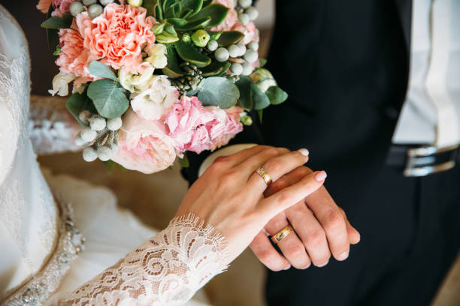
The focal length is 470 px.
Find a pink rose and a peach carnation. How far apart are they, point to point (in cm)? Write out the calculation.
Pink rose: pixel (201, 125), depth ≈ 49.0 cm
Peach carnation: pixel (118, 35), depth ≈ 43.7 cm
Gap in the image plane ≈ 11.1 cm
Depth gap = 49.0 - 43.7 = 5.3 cm
Distance = sqrt(gap in the image plane^2 + depth gap^2) = sqrt(11.1^2 + 5.3^2) = 12.3 cm
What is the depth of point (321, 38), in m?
0.725
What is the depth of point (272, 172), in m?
0.537
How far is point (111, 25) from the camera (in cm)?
43.4
